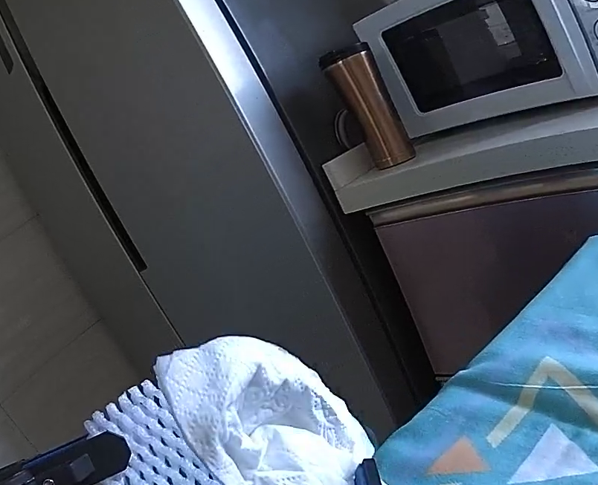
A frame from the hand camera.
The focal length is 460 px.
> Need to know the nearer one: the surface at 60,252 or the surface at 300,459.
The surface at 300,459.
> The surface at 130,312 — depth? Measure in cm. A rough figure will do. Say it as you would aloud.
One hundred fourteen centimetres.
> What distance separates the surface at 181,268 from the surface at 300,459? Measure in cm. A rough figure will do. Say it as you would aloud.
Eighty-four centimetres.
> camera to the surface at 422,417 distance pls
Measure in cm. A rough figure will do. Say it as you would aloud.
Twenty-six centimetres.
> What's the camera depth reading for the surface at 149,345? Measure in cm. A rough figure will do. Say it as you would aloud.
One hundred eighteen centimetres.
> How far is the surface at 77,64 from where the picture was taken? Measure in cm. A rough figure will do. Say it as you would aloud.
Seventy-nine centimetres.
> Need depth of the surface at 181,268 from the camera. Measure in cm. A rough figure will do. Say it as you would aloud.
Ninety centimetres.
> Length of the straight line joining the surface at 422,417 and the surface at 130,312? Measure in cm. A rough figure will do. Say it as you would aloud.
One hundred three centimetres.
